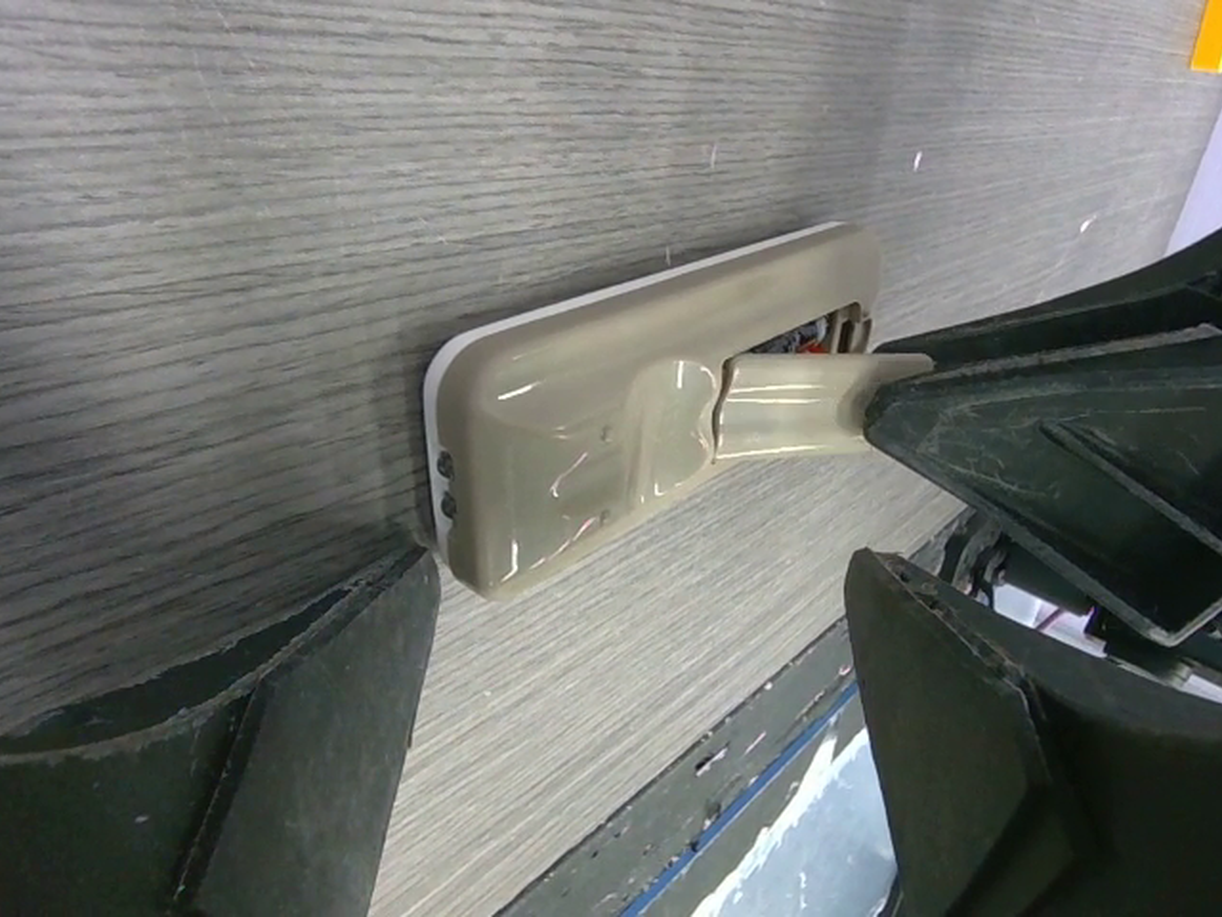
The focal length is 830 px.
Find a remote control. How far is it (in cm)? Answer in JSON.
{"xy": [564, 432], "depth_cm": 13.8}
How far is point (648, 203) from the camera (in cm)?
16.2
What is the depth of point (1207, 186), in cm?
64.5
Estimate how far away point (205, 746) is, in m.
0.07
